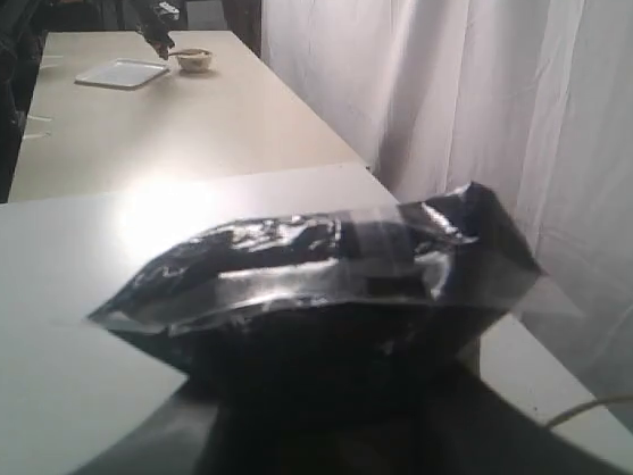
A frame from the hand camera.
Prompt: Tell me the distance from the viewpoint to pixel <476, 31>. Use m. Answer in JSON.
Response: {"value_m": 0.892}

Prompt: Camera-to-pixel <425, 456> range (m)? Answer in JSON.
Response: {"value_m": 0.086}

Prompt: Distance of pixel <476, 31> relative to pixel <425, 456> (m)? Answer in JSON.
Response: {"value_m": 0.917}

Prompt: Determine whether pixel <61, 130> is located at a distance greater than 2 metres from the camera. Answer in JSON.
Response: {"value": false}

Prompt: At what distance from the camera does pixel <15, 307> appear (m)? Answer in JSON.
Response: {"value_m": 0.756}

